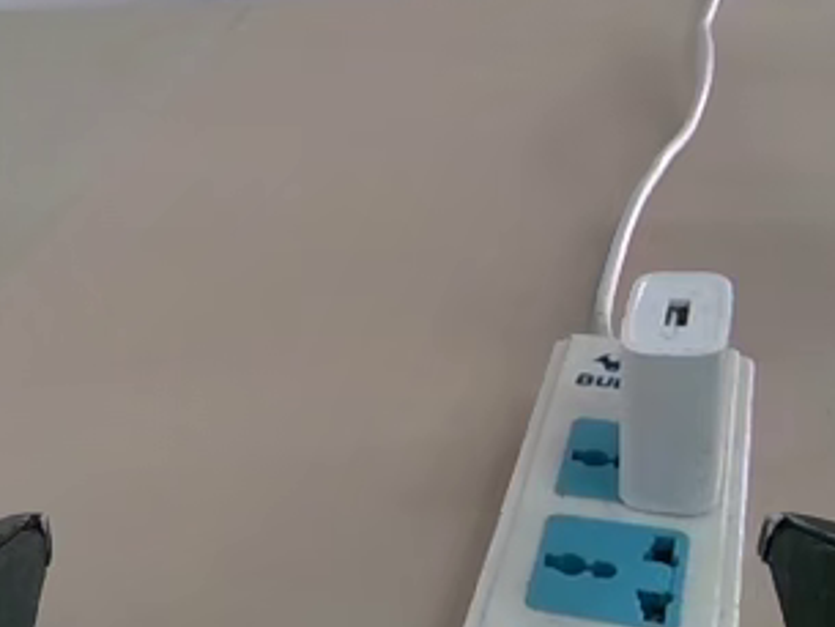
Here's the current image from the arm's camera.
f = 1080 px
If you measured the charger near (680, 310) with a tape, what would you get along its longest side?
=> 6.0 centimeters
